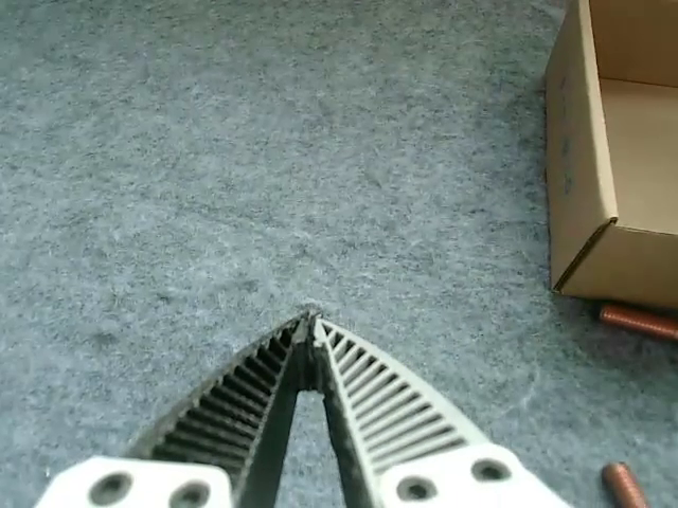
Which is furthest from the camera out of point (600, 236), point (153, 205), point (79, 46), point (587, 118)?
point (79, 46)

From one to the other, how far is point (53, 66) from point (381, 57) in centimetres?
20.4

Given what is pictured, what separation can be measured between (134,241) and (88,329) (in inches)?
1.78

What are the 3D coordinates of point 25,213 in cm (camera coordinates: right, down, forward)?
(-15.3, -2.0, 23.5)

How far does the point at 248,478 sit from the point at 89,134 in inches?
9.59

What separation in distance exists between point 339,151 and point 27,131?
175 mm

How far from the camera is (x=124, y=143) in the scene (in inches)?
10.22

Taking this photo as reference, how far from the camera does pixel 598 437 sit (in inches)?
6.77

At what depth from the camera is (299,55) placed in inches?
11.71

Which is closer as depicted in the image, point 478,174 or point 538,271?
point 538,271

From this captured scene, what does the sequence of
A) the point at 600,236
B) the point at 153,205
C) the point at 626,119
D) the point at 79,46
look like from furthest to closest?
the point at 79,46, the point at 626,119, the point at 153,205, the point at 600,236

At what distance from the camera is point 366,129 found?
0.261m

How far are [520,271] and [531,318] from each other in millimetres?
23

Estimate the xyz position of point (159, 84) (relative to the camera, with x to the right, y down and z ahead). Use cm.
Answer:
(-10.6, -10.2, 28.6)

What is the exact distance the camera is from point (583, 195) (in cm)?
18.4

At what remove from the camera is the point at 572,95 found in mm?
219

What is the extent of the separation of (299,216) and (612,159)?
0.524ft

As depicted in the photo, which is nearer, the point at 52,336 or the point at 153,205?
the point at 52,336

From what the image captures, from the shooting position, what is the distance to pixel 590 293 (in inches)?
7.69

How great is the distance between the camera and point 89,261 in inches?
8.60

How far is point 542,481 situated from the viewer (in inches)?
6.48

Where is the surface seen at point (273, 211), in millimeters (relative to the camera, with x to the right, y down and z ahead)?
(-31, -21, 232)

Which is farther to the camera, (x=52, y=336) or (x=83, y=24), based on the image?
(x=83, y=24)
